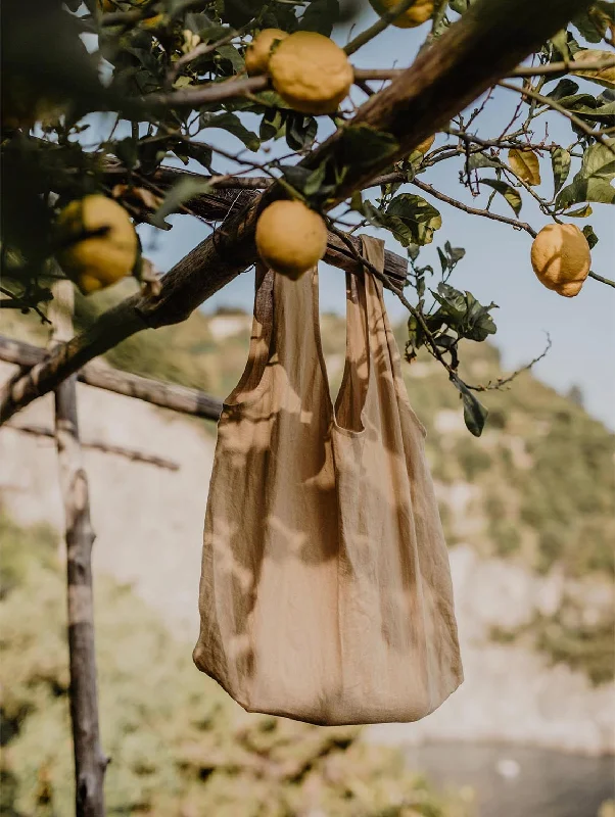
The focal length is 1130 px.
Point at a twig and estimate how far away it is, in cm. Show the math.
Position in the image: (396, 292)
Edges: (327, 217), (458, 376)
Size in pixels = √((458 − 327)² + (376 − 217)²) = 206 px
Physical size ≈ 27.7 cm
Depth = focal length × physical size / size in pixels = 1130 × 27.7 / 206 = 151.9 cm
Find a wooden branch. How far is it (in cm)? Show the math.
Position in the image: (248, 196)
Edges: (115, 167), (406, 272)
Size in pixels = √((406 − 115)² + (272 − 167)²) = 309 px
Physical size ≈ 37.9 cm
Depth = focal length × physical size / size in pixels = 1130 × 37.9 / 309 = 138.6 cm
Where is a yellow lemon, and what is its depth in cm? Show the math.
Position in the image: (96, 242)
Edges: (91, 195), (102, 288)
Size in pixels = √((102 − 91)² + (288 − 195)²) = 94 px
Physical size ≈ 8.5 cm
Depth = focal length × physical size / size in pixels = 1130 × 8.5 / 94 = 102.2 cm
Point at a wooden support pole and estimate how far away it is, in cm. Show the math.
Position in the image: (104, 447)
Edges: (8, 425), (178, 466)
Size in pixels = √((178 − 8)² + (466 − 425)²) = 175 px
Physical size ≈ 41.4 cm
Depth = focal length × physical size / size in pixels = 1130 × 41.4 / 175 = 267.3 cm
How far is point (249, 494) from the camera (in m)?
1.545
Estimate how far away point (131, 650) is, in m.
3.931
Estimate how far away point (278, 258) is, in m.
1.048
